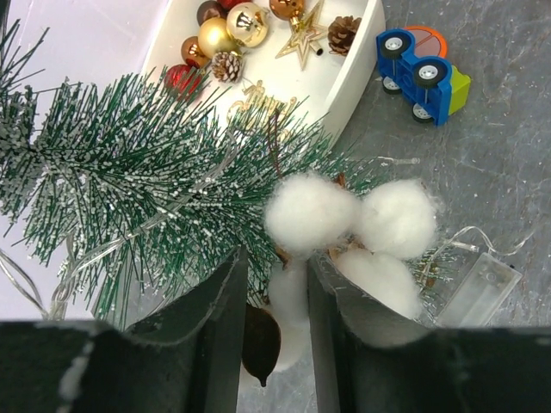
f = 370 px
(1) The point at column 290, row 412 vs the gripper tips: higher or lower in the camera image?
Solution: lower
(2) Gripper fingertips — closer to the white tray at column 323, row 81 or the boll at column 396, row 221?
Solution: the boll
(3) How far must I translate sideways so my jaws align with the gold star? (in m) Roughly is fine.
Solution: right: 0.04 meters
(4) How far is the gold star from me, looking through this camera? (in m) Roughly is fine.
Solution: ~0.47 meters
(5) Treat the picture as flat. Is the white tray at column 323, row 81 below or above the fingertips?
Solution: above
